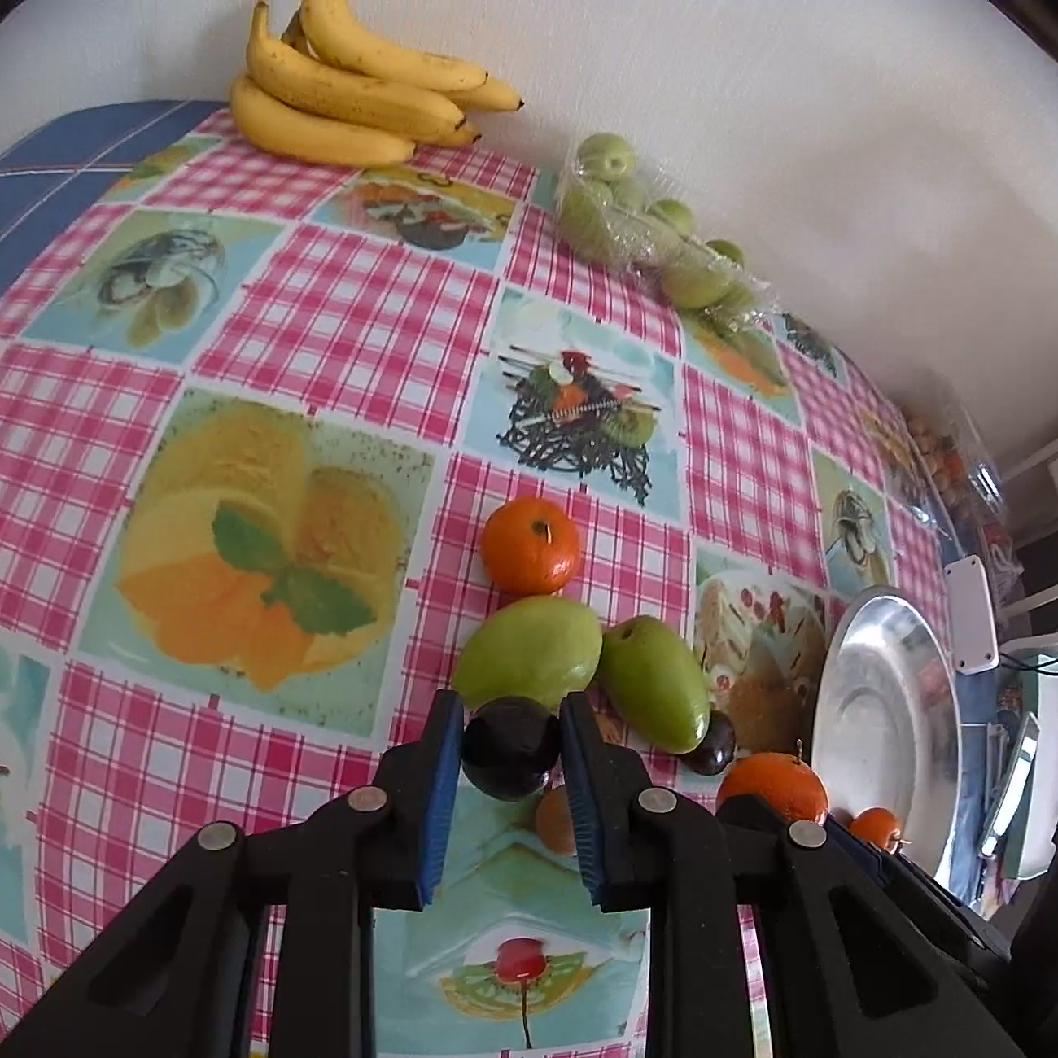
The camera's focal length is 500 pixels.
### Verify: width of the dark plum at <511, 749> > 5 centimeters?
no

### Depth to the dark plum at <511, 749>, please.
113 millimeters

